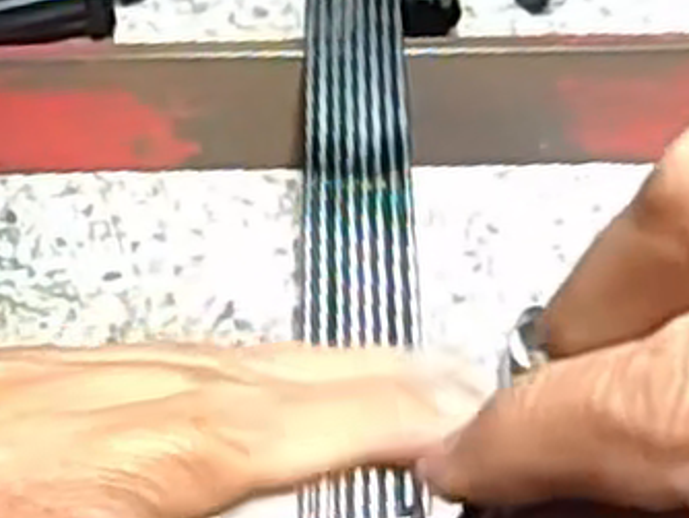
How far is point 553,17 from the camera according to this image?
1.636 ft

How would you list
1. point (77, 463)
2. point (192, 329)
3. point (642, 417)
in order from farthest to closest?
point (192, 329), point (77, 463), point (642, 417)

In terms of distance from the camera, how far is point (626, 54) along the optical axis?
468 millimetres

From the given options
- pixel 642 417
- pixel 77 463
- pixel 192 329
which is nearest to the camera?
pixel 642 417

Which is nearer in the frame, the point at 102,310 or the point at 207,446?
the point at 207,446

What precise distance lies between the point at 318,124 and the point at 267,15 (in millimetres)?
71

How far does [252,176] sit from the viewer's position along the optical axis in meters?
0.460

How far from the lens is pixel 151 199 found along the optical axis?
0.456 meters

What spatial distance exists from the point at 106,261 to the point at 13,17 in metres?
0.090

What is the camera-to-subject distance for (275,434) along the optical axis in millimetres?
216

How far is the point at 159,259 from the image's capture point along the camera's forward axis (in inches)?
17.58

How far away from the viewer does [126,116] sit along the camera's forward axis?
455 mm

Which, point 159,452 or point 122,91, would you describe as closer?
point 159,452

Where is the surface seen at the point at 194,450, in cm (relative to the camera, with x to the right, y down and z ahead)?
(-2.2, 2.8, 21.1)

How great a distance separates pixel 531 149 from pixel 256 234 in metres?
0.089

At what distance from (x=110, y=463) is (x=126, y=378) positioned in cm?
2.4

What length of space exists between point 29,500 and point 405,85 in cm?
26.5

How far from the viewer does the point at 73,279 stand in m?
0.441

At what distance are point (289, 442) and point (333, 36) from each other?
0.836 feet

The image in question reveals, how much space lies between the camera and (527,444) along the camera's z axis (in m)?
0.165

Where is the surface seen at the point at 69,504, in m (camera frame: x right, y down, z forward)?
(-0.039, 0.035, 0.207)

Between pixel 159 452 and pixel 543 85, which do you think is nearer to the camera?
pixel 159 452

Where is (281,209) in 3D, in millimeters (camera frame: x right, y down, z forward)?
(-19, -15, 455)
